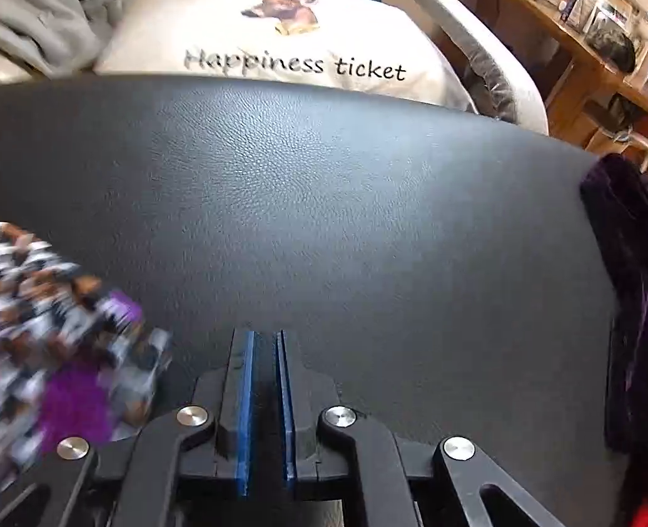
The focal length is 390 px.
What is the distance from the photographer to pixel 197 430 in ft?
0.232

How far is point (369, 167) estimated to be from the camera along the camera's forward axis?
0.694 feet

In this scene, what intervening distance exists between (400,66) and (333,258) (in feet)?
1.271

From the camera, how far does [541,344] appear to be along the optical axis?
7.04 inches

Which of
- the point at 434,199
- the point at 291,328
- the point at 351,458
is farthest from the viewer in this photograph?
the point at 434,199

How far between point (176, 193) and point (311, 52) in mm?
343

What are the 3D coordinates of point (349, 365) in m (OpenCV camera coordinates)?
(0.011, 0.040, 0.149)

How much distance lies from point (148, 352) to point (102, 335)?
0.017 metres

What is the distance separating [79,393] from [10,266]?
5.8 centimetres

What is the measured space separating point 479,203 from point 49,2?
2.011 ft

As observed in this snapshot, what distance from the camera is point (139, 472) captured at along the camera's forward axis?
57 millimetres

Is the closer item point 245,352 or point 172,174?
point 245,352

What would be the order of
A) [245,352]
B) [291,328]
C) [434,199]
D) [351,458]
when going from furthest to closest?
1. [434,199]
2. [291,328]
3. [245,352]
4. [351,458]

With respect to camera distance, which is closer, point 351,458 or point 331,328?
point 351,458

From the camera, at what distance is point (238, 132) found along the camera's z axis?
0.202 metres

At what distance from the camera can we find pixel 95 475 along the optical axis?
57 millimetres

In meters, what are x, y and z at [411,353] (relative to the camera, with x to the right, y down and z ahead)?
(0.038, 0.038, 0.158)

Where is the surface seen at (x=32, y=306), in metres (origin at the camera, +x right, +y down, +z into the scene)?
(-0.098, 0.017, 0.103)

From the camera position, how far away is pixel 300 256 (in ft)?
0.557

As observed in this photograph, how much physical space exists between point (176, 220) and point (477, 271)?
152 millimetres

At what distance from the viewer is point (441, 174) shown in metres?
0.225

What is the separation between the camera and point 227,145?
0.195 meters

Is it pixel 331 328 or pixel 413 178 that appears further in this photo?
pixel 413 178
